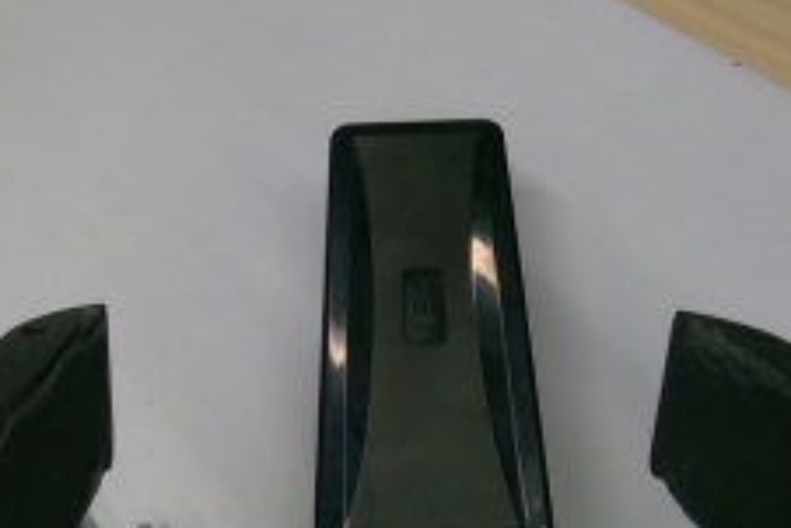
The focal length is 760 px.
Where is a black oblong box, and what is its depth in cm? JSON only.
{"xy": [435, 491], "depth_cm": 15.7}
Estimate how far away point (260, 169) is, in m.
0.248
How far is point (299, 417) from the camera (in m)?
0.199
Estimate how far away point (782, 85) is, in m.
0.243
